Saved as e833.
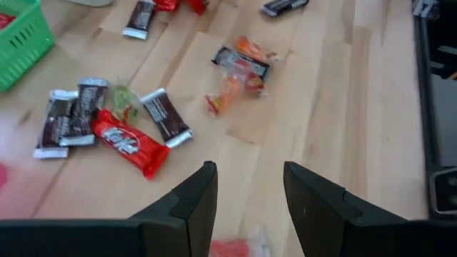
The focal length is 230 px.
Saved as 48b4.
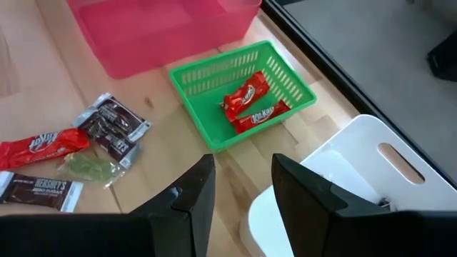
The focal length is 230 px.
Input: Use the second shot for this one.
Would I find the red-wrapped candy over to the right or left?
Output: left
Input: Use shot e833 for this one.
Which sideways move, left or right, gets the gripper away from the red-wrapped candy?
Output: right
